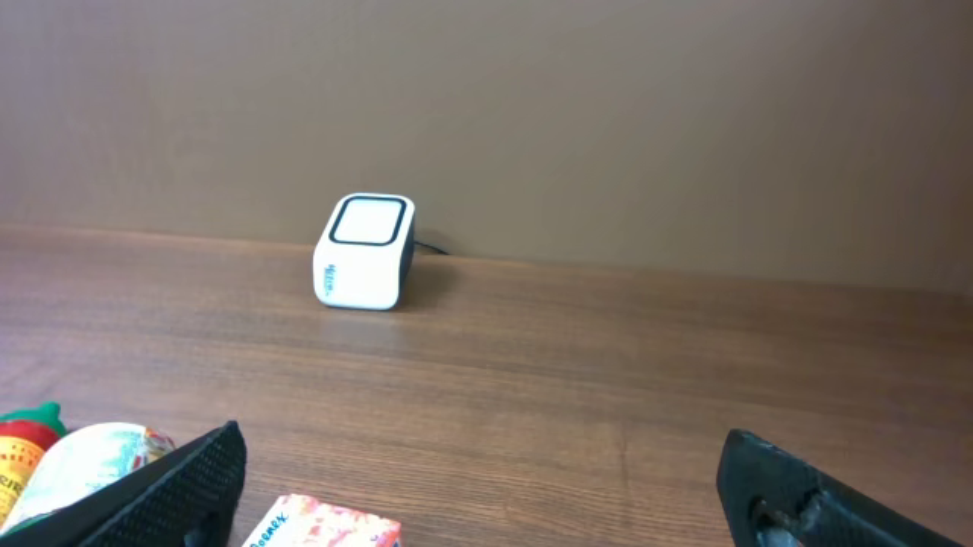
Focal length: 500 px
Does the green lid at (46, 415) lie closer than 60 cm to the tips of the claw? yes
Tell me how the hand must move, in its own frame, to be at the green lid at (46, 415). 27.7 cm left, 14.0 cm down, 17.0 cm forward
